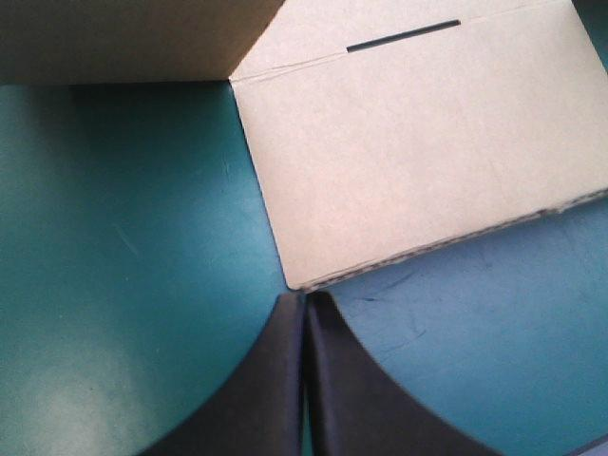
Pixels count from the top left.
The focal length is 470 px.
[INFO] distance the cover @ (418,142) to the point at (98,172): 14.8 cm
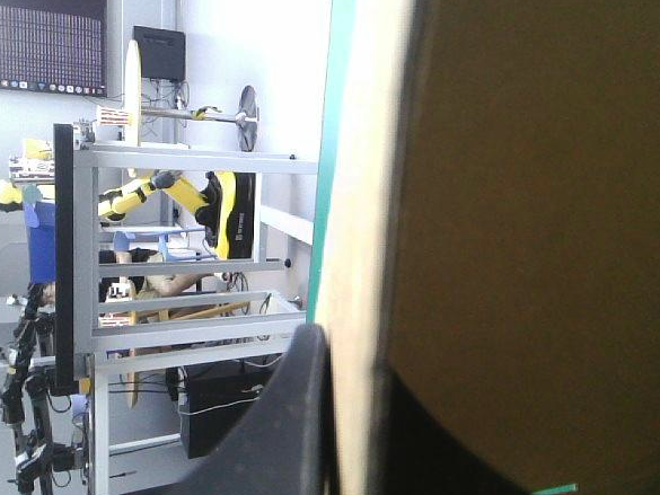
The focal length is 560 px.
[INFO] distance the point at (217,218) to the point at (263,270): 51.8 cm
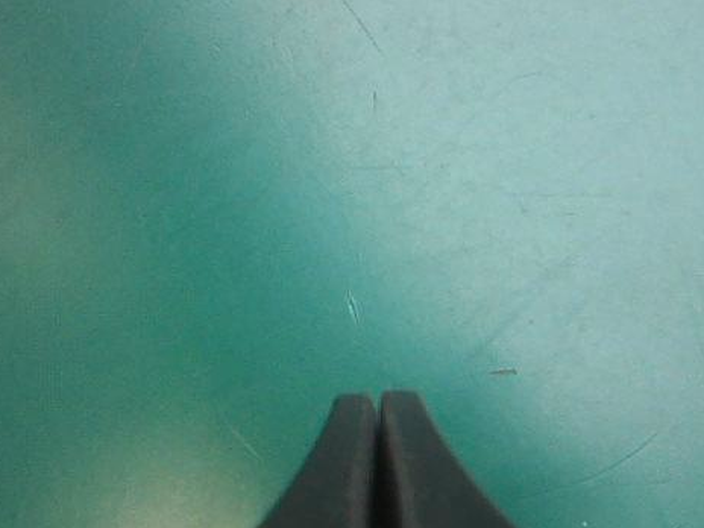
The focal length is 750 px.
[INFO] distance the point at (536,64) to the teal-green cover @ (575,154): 3.3 cm
